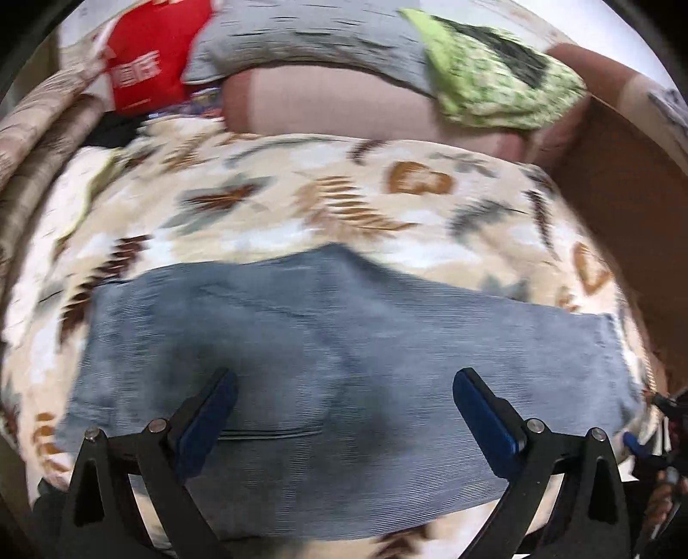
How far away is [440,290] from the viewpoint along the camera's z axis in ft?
0.775

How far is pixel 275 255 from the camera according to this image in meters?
0.263

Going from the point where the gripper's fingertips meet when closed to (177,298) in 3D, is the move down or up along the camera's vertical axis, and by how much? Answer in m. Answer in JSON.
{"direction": "up", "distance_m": 0.032}

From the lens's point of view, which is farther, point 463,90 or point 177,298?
point 463,90

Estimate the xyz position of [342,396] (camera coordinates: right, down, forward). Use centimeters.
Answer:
(-0.1, 7.2, 17.8)

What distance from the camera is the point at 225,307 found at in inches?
7.34

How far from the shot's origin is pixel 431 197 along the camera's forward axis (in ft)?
1.190

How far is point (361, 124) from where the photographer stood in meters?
0.499

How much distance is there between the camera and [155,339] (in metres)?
0.155

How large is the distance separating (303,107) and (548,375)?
63.6cm

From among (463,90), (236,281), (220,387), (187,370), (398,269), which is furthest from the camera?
(463,90)

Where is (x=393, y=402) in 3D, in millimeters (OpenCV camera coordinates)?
(37, 78, 178)

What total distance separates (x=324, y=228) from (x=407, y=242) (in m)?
0.099

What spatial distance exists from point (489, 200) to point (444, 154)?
7.04 inches

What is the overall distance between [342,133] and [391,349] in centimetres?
51.2

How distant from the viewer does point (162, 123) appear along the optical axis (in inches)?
16.49

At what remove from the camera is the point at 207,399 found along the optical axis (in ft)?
0.265

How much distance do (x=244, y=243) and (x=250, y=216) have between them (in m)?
0.049

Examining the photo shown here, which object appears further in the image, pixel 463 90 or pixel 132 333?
pixel 463 90

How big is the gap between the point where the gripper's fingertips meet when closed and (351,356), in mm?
68

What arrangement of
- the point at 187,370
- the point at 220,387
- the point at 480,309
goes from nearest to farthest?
the point at 220,387
the point at 187,370
the point at 480,309

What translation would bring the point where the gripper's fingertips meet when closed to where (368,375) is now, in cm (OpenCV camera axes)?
(1.9, 2.6, 5.9)

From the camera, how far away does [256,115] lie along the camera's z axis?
1.555 ft

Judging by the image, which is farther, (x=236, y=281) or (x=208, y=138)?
(x=208, y=138)

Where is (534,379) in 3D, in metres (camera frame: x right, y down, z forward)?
(0.182, 0.081, 0.193)

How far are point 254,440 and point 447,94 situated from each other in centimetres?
65.6

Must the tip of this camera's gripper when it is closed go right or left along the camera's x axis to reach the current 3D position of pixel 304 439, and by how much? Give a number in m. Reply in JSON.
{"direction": "left", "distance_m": 0.026}
